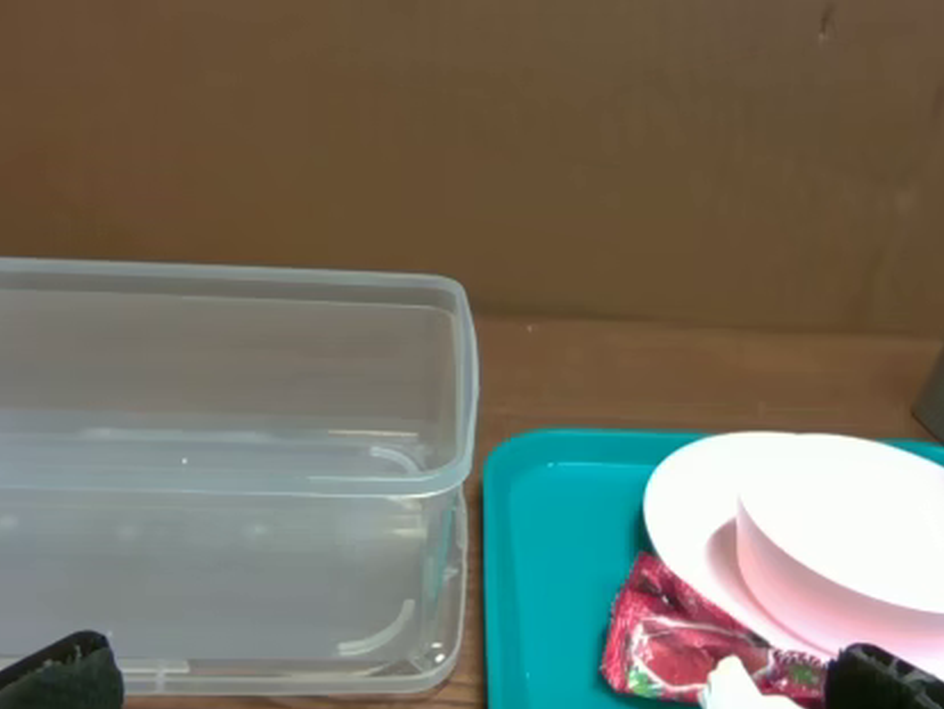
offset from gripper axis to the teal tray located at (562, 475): right 1.9 inches, down 5.6 inches
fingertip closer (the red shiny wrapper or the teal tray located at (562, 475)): red shiny wrapper
